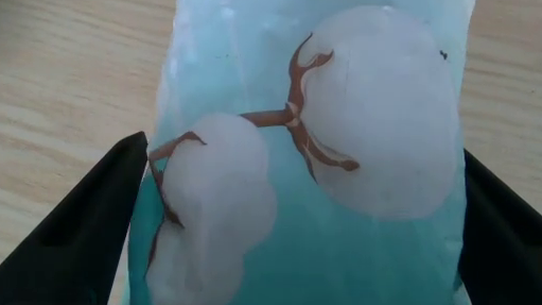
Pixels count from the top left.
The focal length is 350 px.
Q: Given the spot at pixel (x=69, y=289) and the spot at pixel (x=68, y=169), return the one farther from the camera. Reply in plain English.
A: Of the spot at pixel (x=69, y=289) and the spot at pixel (x=68, y=169), the more distant from the viewpoint is the spot at pixel (x=68, y=169).
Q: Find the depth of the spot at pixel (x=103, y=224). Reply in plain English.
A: Relative to the camera, the spot at pixel (x=103, y=224) sits at a depth of 8.4 cm.
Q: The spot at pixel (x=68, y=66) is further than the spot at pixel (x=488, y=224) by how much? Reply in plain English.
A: The range offset of the spot at pixel (x=68, y=66) beyond the spot at pixel (x=488, y=224) is 8.4 cm.
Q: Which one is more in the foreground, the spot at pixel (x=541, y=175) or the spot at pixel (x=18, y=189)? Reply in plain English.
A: Measured from the camera, the closer of the spot at pixel (x=541, y=175) and the spot at pixel (x=18, y=189) is the spot at pixel (x=541, y=175).
